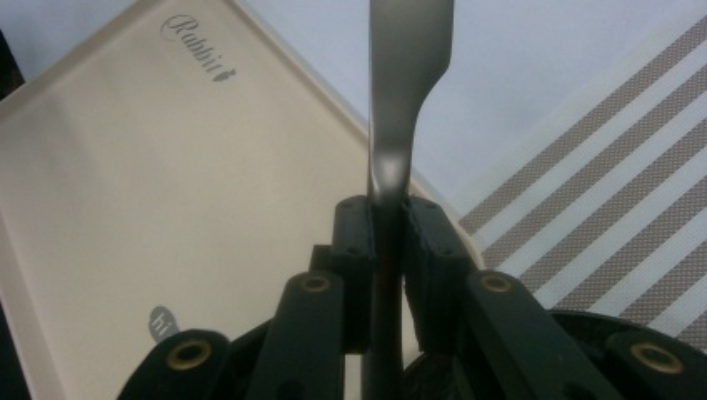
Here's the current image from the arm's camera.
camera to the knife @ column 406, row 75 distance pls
Around 8.3 cm.

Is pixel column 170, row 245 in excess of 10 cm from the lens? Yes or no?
yes

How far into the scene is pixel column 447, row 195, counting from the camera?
It's 22.5 cm away.

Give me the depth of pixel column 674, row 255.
Approximately 19.1 cm.

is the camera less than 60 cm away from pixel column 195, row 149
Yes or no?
yes

